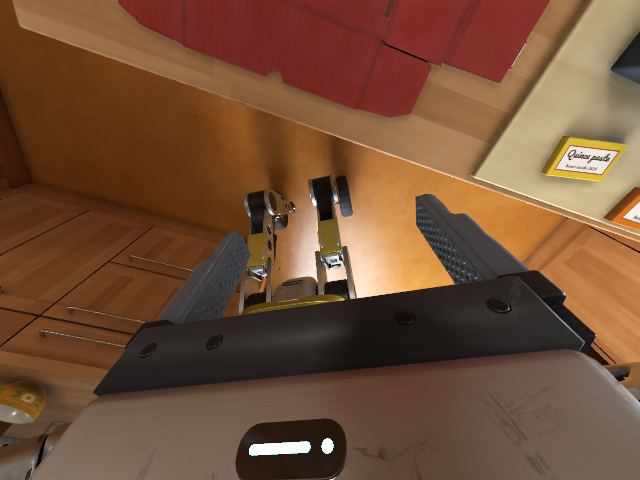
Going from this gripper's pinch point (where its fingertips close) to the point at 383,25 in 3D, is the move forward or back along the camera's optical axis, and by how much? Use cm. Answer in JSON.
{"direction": "forward", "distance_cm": 12.5}

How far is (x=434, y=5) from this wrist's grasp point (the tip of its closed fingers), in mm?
308

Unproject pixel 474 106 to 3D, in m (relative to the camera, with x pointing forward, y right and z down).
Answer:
(0.321, 0.210, -0.181)

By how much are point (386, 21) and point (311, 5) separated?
0.088 metres

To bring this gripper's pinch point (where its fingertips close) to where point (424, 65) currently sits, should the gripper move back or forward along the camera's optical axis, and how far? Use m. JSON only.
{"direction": "forward", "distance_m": 0.144}

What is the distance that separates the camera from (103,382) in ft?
0.202

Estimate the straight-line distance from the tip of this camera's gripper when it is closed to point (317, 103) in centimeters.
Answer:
24.9

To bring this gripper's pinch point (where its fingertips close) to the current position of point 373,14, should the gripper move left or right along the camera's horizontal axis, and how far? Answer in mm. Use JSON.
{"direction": "right", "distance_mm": 58}

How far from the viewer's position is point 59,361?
69.1 centimetres

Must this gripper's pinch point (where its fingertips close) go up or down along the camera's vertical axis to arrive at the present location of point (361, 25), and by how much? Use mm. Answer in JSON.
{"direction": "up", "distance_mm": 244}

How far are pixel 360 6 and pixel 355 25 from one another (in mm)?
17

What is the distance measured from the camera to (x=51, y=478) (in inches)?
1.76

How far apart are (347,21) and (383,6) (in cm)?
4.2

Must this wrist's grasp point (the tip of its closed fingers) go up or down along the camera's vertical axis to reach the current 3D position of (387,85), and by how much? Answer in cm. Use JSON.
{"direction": "up", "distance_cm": 19.4}

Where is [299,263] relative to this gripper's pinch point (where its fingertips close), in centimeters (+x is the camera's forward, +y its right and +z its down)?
(143.6, -14.2, 16.6)

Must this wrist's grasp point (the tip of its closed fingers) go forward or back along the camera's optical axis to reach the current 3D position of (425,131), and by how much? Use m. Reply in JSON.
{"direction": "forward", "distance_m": 0.187}

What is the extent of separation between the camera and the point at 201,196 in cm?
134.9

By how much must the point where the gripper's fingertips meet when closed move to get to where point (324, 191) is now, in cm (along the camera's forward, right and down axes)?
(64.5, 1.1, -15.6)

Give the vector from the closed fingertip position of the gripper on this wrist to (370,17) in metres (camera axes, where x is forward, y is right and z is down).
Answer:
(0.122, 0.054, -0.250)

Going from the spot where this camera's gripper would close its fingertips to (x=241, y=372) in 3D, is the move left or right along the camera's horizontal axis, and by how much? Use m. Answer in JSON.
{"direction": "left", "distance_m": 0.022}
